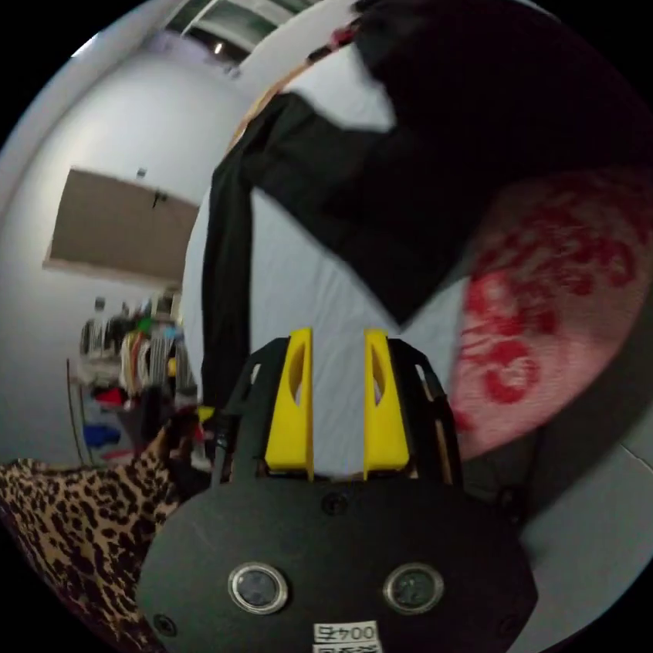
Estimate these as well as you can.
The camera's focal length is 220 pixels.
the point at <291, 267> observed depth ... 34 cm.
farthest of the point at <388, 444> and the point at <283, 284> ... The point at <283, 284>.
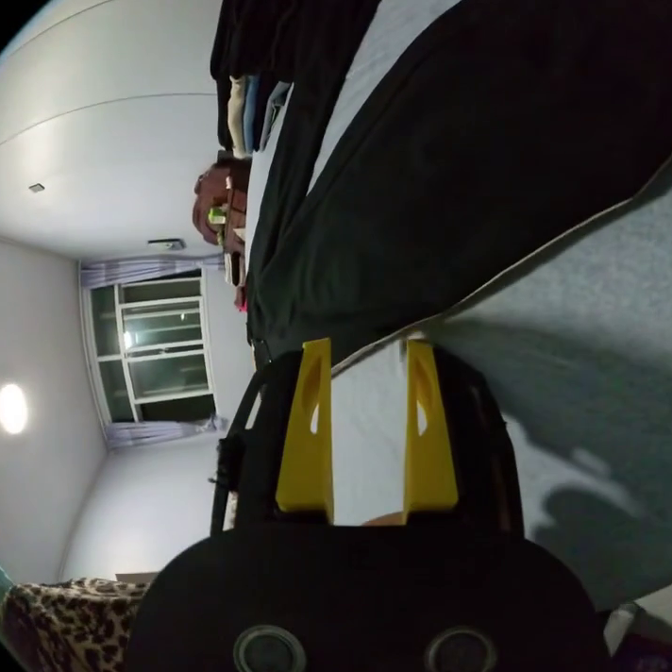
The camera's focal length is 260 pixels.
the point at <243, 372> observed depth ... 407 cm.
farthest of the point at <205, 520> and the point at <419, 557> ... The point at <205, 520>.
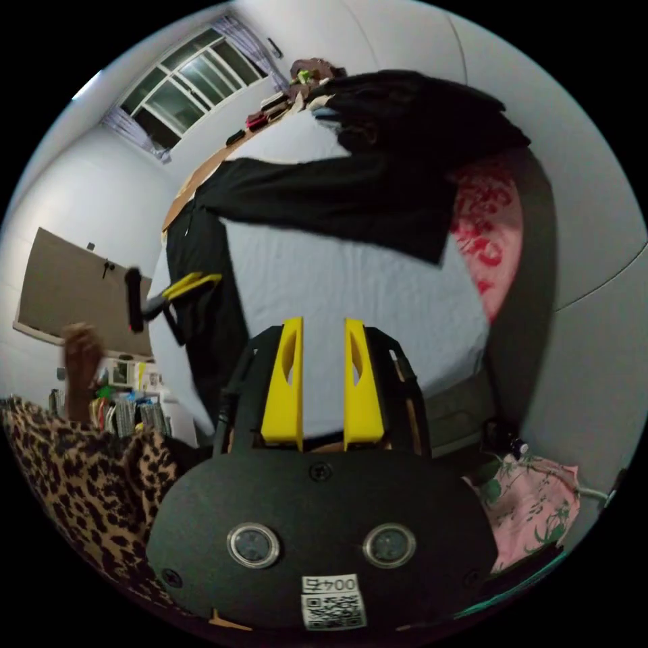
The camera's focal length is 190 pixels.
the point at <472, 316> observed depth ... 22 cm.
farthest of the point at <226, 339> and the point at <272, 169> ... The point at <272, 169>.
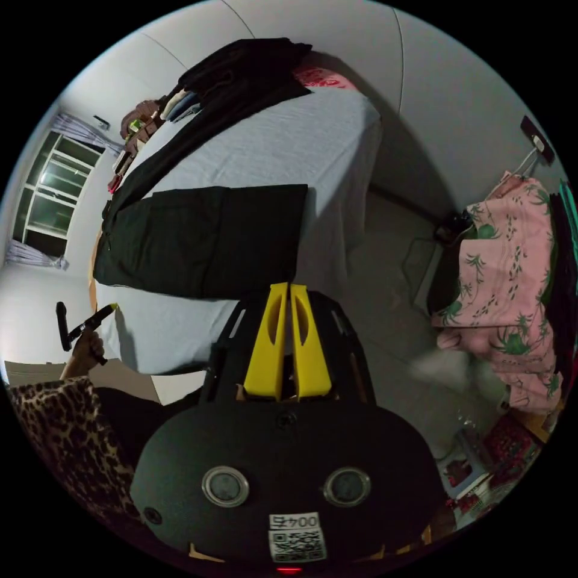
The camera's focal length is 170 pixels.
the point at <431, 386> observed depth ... 68 cm.
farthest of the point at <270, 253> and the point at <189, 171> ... The point at <189, 171>.
